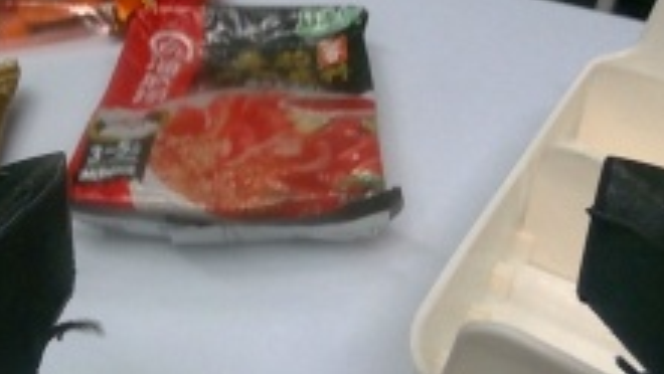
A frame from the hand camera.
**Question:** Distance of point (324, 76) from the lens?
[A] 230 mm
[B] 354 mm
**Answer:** B

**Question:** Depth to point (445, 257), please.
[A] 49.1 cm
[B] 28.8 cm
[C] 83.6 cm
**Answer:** B

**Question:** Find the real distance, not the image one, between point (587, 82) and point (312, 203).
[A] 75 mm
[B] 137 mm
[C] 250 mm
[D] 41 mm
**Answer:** B

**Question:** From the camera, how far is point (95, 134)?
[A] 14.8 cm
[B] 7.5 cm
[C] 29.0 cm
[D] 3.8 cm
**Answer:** C

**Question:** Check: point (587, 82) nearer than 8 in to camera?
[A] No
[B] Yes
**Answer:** A

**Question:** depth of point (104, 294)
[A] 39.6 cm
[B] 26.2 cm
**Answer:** B

